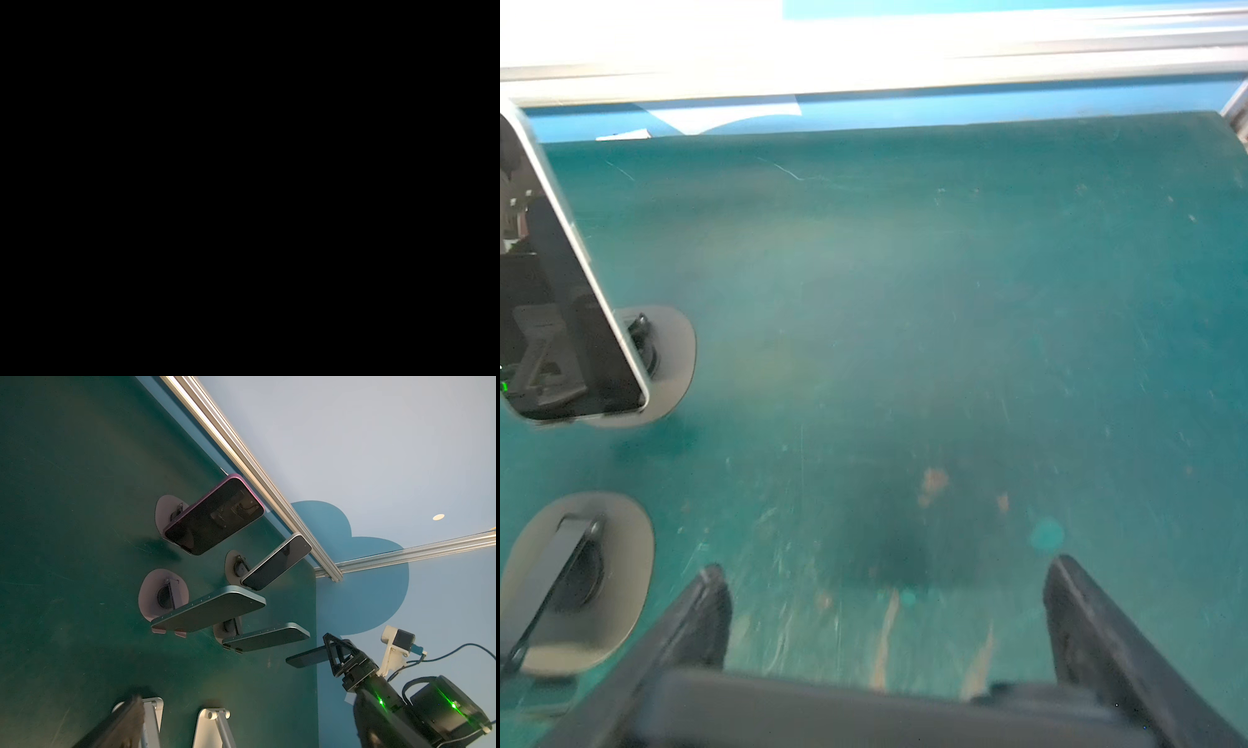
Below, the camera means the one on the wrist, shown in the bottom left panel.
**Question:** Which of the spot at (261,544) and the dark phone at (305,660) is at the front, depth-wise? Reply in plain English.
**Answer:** Depth-wise, of the spot at (261,544) and the dark phone at (305,660), the nearer is the dark phone at (305,660).

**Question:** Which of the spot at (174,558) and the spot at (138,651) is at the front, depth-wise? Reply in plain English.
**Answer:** Depth-wise, of the spot at (174,558) and the spot at (138,651), the nearer is the spot at (138,651).

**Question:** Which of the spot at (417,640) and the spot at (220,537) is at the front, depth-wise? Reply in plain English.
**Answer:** Depth-wise, of the spot at (417,640) and the spot at (220,537), the nearer is the spot at (220,537).

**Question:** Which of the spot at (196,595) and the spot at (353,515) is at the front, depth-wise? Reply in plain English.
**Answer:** Depth-wise, of the spot at (196,595) and the spot at (353,515), the nearer is the spot at (196,595).

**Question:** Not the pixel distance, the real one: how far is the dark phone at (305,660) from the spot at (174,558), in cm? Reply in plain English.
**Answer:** From the dark phone at (305,660) to the spot at (174,558) it is 32.4 centimeters.

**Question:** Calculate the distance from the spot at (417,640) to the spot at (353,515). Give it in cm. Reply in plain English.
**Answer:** A straight line from the spot at (417,640) to the spot at (353,515) would be 42.2 centimeters long.

